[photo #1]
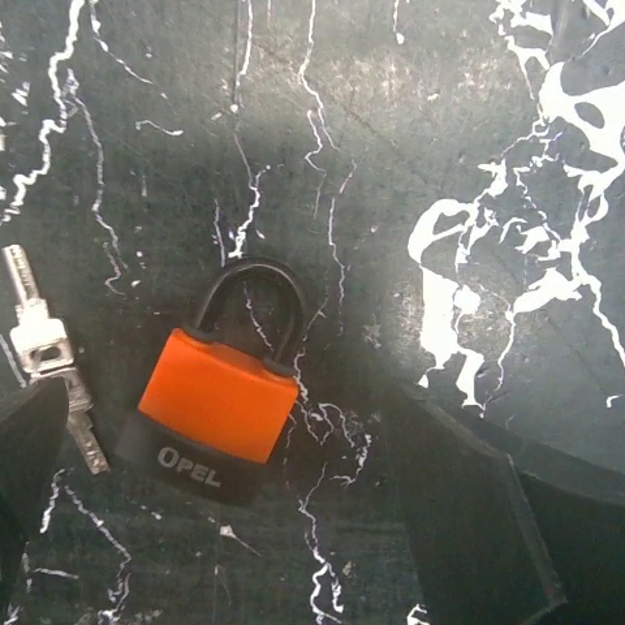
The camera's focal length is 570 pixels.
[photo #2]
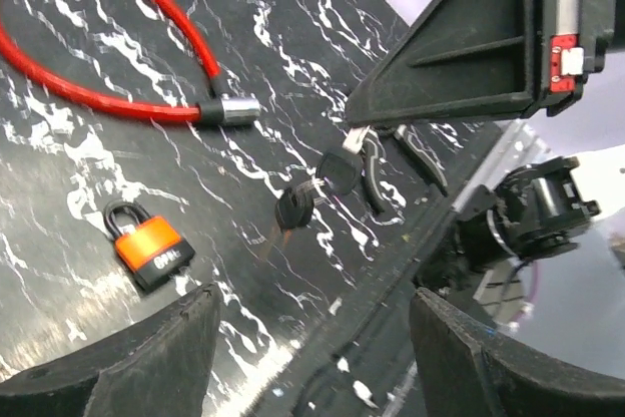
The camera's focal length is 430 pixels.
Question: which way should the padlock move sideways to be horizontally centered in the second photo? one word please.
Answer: right

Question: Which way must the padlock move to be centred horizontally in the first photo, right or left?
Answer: right

